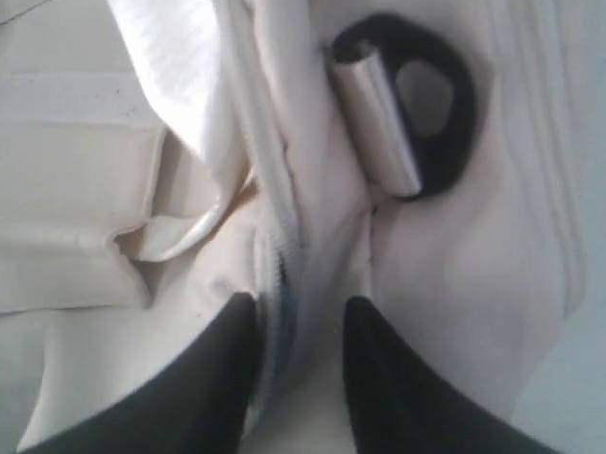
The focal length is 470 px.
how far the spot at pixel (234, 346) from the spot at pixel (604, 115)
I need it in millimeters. 215 mm
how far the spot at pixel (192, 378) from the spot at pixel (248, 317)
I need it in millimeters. 26 mm
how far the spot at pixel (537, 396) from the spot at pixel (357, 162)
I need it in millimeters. 179 mm
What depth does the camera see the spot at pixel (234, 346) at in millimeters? 91 mm
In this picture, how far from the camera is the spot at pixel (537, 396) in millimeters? 240 mm
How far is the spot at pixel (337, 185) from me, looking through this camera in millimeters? 122 mm
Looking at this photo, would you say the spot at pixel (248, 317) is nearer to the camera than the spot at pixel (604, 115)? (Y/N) Y
